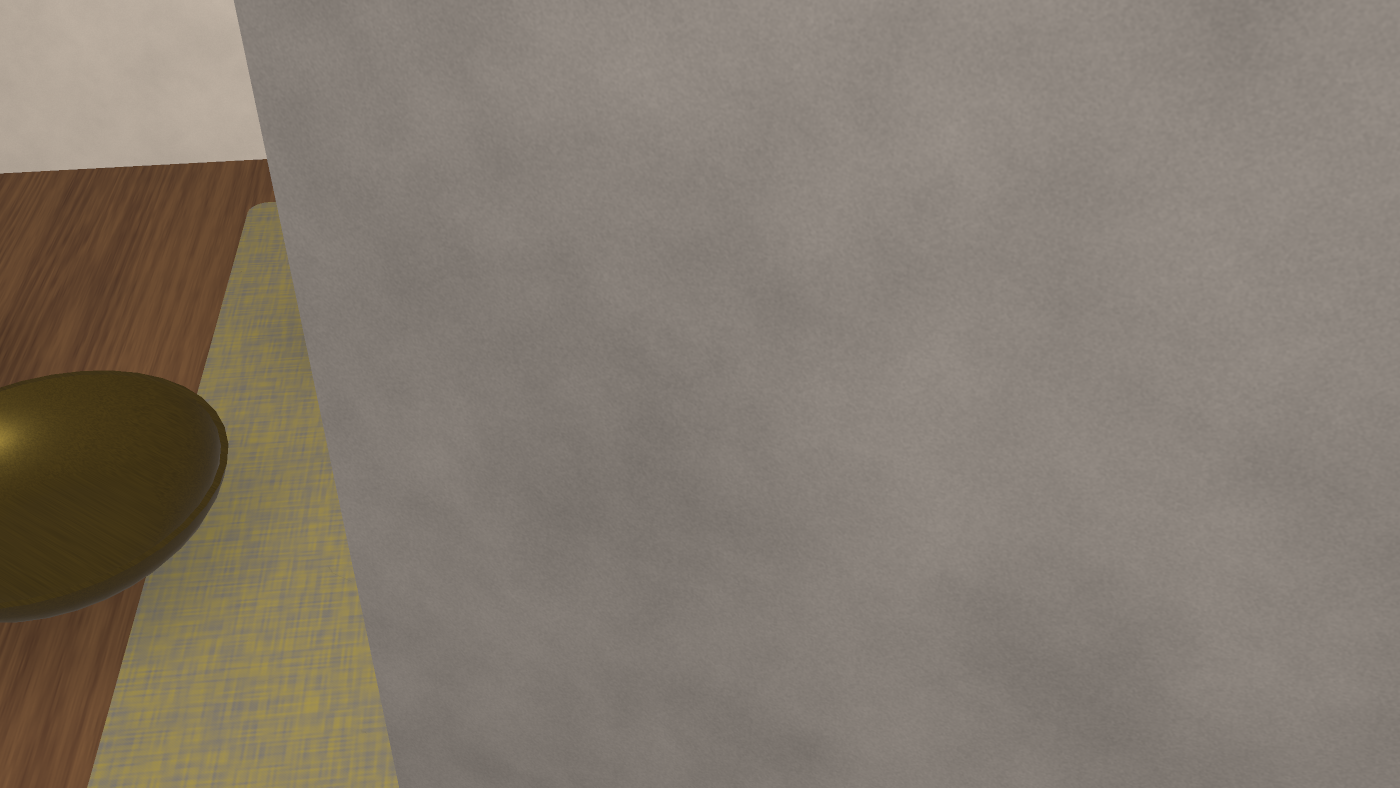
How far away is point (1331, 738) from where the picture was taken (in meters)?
0.256

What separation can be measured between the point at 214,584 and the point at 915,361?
1.294ft

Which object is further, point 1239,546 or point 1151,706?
point 1151,706

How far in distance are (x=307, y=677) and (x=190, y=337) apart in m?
0.247

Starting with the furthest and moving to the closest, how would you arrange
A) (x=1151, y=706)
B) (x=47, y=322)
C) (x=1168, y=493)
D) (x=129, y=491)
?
(x=47, y=322) > (x=129, y=491) > (x=1151, y=706) > (x=1168, y=493)

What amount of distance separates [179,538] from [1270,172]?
441mm

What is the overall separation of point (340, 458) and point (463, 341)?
6.1 centimetres

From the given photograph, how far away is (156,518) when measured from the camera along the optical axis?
1.894 feet

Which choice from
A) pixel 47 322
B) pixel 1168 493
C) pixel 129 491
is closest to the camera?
pixel 1168 493

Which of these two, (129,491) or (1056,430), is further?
(129,491)

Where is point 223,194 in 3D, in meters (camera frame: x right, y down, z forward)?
(-0.278, -0.117, 0.805)

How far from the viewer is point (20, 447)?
0.598 metres

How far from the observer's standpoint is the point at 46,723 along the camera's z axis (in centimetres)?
50.1

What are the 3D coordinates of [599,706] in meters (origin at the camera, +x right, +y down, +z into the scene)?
(-0.025, 0.078, 0.345)

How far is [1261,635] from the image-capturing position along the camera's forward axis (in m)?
0.249

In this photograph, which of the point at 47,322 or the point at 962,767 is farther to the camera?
the point at 47,322

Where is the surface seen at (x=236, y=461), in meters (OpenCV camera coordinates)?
(-0.206, 0.030, 0.613)

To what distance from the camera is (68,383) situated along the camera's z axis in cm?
60.4

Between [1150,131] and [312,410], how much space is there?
504mm

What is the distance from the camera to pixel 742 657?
0.312 m

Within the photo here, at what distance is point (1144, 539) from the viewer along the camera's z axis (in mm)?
247

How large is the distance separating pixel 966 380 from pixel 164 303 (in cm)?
57.5

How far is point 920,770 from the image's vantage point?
309 mm
